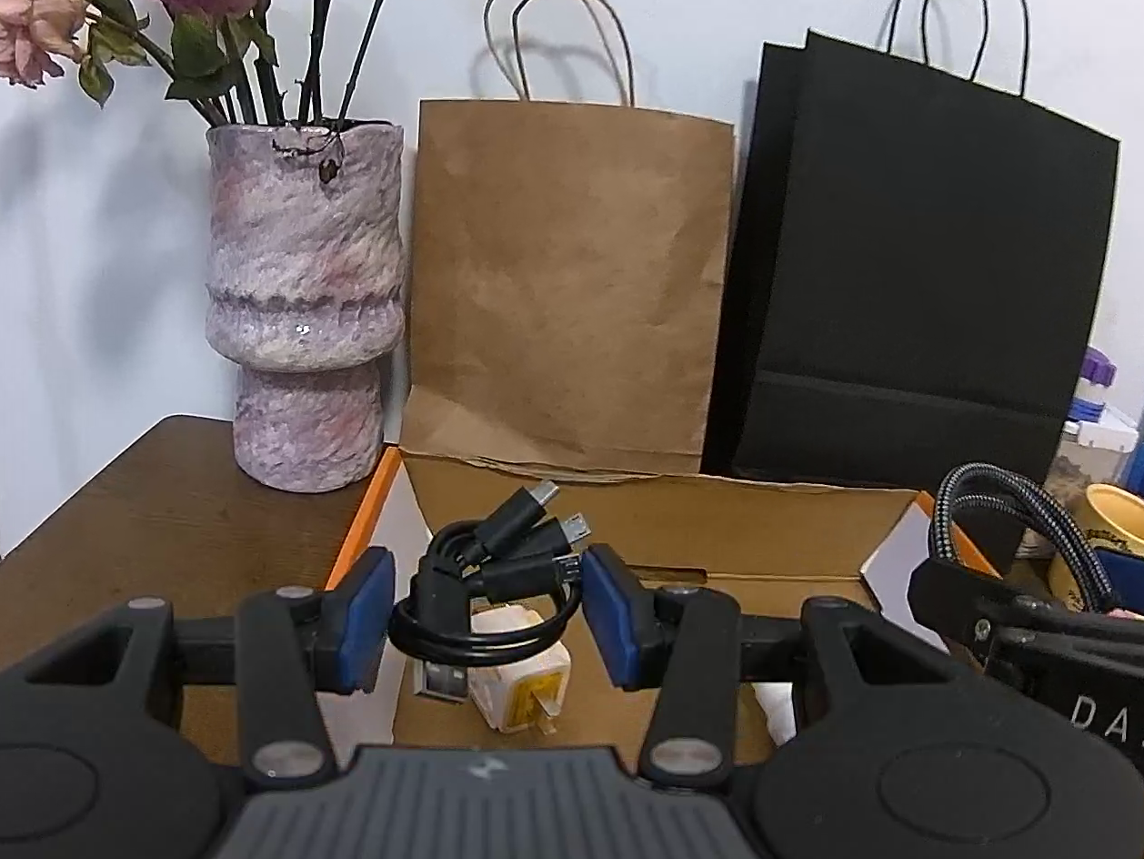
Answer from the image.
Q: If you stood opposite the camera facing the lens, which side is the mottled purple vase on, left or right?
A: Right.
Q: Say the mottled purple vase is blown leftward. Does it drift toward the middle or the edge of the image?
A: The edge.
